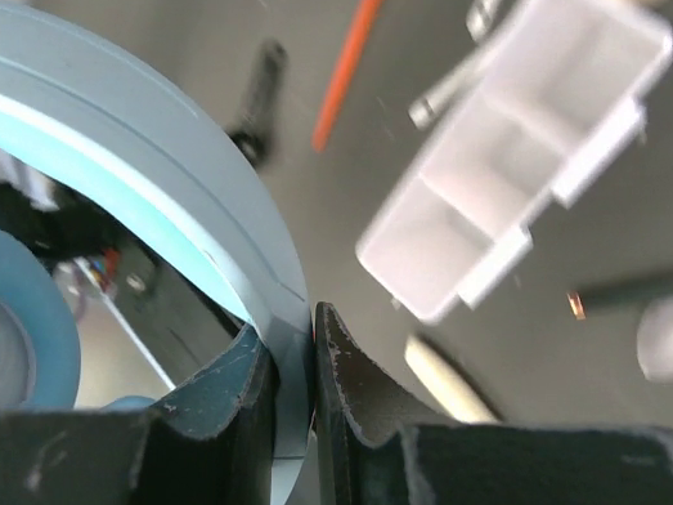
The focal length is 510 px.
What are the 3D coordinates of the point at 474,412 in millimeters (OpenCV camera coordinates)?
(94, 110, 353)

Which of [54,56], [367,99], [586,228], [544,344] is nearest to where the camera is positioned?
[54,56]

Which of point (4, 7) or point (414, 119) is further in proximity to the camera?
point (414, 119)

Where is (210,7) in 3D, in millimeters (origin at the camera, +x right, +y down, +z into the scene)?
(-105, -204, 409)

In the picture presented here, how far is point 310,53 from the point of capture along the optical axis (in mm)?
368

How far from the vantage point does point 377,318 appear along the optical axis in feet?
1.281

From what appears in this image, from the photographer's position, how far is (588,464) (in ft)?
0.108

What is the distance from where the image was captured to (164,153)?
0.093m

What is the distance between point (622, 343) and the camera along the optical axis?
301 mm

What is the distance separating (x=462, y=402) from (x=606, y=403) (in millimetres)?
88

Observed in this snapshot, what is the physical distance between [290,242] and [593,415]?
0.921 ft

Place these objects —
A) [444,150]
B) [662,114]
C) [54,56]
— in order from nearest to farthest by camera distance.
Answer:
[54,56] < [444,150] < [662,114]

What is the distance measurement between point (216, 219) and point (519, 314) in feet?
0.904

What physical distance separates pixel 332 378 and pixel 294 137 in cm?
32.4

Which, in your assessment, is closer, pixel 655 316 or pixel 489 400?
pixel 655 316

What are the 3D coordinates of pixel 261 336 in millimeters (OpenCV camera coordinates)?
(-16, 18, 108)

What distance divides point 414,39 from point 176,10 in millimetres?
230

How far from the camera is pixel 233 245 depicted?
0.326 feet

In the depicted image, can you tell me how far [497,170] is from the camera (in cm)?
25.9

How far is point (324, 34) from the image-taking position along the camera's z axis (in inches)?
14.08

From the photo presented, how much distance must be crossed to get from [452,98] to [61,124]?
0.902ft

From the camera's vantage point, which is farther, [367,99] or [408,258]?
[367,99]

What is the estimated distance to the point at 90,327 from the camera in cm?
63.0
